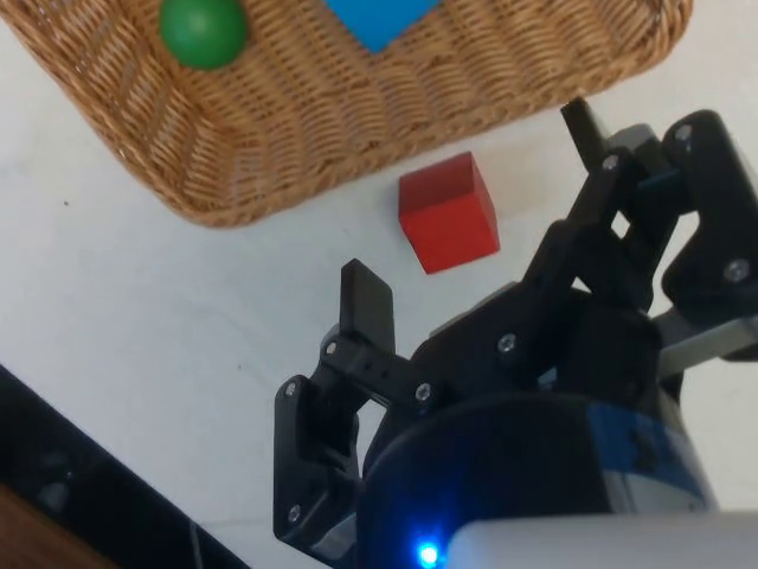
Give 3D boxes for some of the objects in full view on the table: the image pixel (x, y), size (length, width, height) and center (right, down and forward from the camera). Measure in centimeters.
red cube: [447, 212]; [5.2, 4.8, 4.9]; [4.5, -4.8, 45.1] cm

